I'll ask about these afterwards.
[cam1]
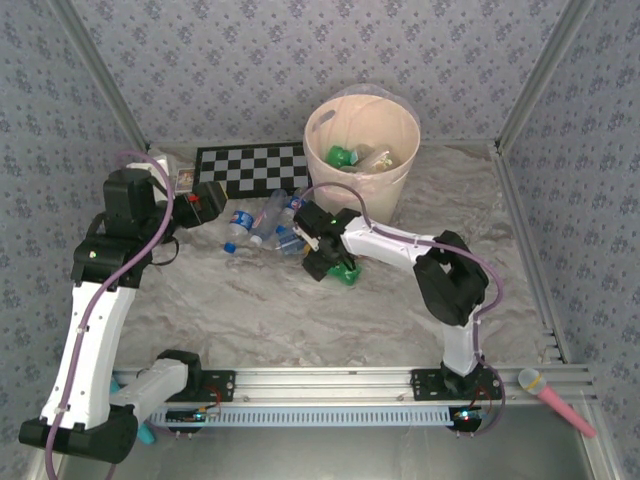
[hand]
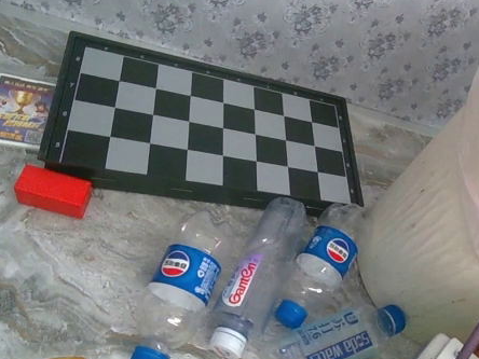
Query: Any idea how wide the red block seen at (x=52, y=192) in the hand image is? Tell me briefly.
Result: Width-wise, the red block seen at (x=52, y=192) in the hand image comes in at 3.8cm.
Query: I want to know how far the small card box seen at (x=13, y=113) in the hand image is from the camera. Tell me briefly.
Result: The depth of the small card box seen at (x=13, y=113) in the hand image is 43.2cm.
